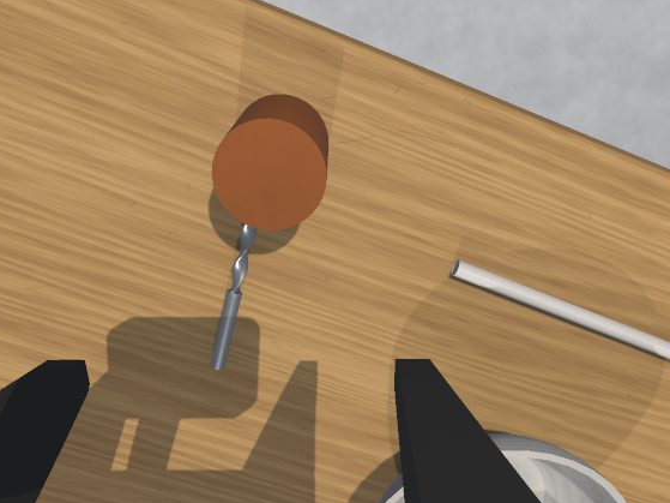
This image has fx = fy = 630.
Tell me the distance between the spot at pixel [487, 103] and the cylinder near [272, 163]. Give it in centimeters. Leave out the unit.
8.5
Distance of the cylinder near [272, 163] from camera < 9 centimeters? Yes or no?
no
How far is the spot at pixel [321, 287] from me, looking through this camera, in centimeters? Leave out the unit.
24.9
